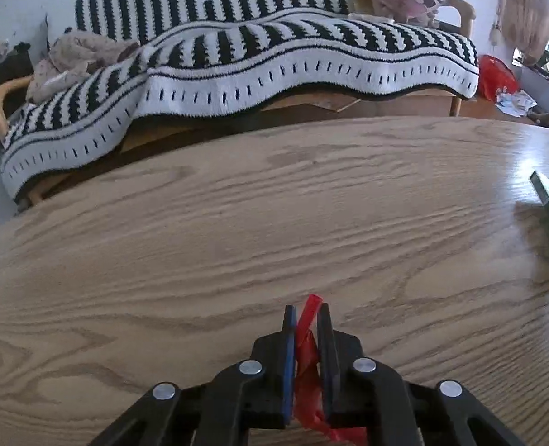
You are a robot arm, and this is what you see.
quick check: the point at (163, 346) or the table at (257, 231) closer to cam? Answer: the point at (163, 346)
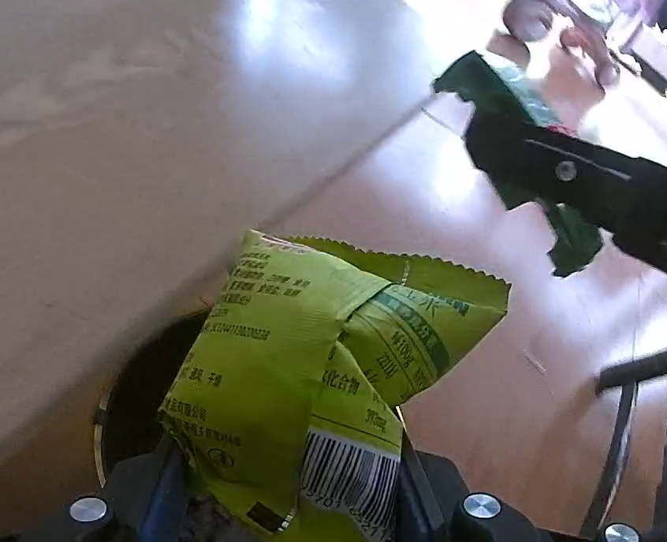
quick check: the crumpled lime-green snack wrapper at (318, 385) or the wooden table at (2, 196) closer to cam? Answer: the crumpled lime-green snack wrapper
